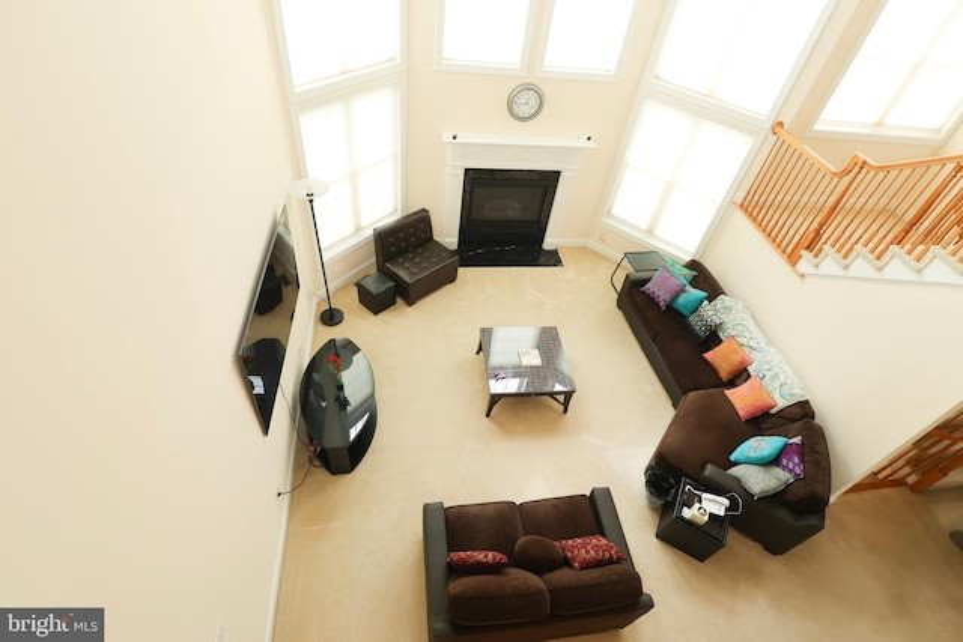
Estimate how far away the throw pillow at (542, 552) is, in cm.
314.5
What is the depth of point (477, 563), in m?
3.131
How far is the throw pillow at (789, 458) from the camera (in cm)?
407.4
